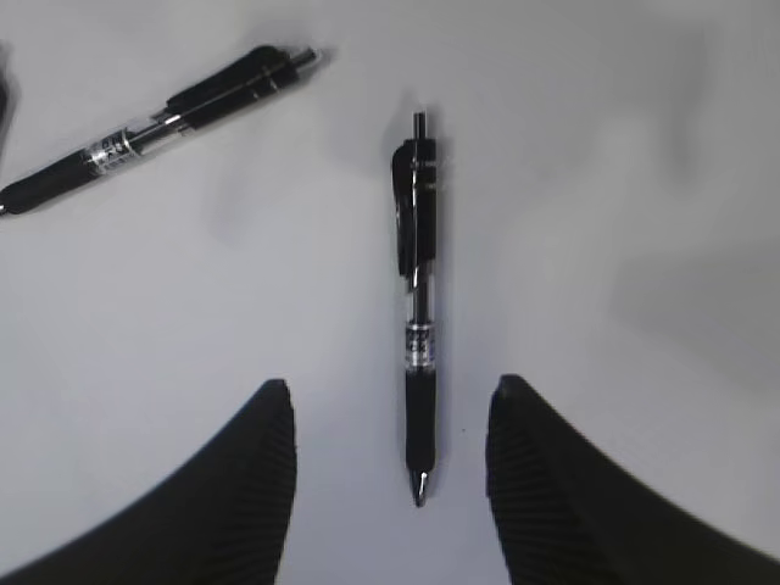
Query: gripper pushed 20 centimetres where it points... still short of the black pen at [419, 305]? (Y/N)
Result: N.
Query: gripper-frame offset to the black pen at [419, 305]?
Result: 1.4 centimetres right / 2.9 centimetres down / 9.2 centimetres forward.
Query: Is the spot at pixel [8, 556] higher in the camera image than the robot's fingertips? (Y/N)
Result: N.
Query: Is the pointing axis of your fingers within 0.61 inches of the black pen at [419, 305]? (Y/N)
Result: N.
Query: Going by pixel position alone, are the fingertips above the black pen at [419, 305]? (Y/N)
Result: N.
